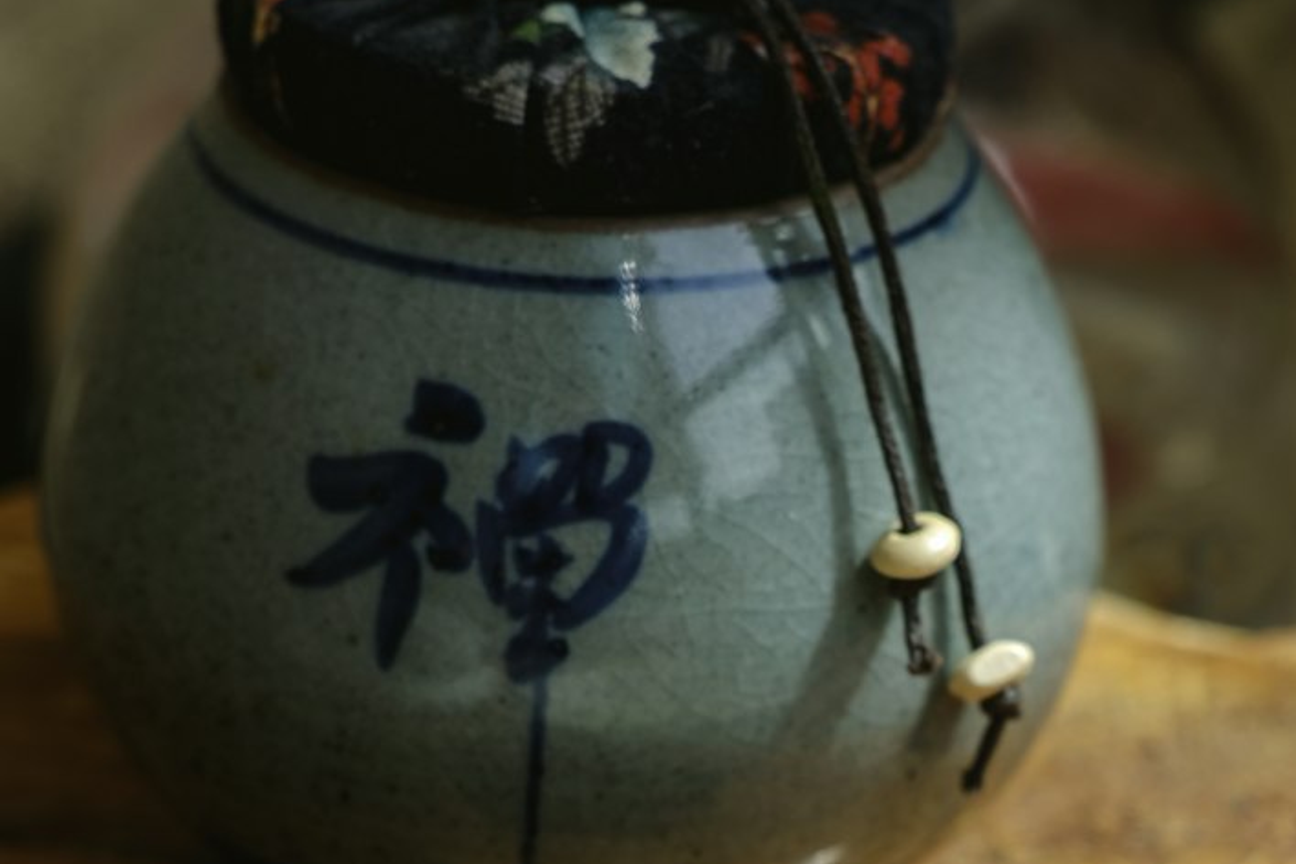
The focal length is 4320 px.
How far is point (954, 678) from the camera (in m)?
0.391
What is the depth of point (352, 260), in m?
0.377
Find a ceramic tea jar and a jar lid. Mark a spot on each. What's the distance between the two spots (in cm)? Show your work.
Ceramic tea jar: at (564, 414), depth ≈ 37.3 cm
Jar lid: at (570, 35), depth ≈ 37.0 cm
Offset in the image plane ≈ 3.2 cm
Depth offset = 37.3 - 37.0 = 0.3 cm
Distance = √(offset in the image plane² + depth offset²) = √(3.2² + 0.3²) = 3.2 cm
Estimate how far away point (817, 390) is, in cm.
37.9
